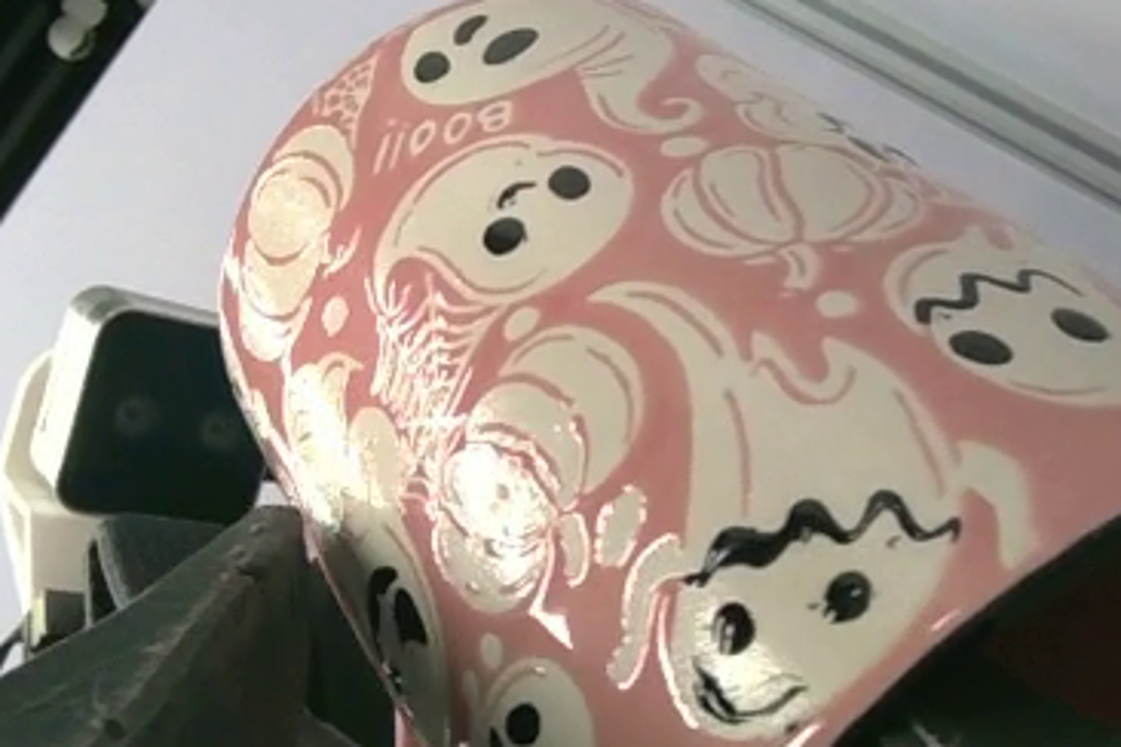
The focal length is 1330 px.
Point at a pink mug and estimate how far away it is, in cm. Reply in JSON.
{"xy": [699, 405], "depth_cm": 10.3}
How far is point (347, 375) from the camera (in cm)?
13.3
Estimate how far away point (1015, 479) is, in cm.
8.9
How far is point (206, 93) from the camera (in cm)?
89.1
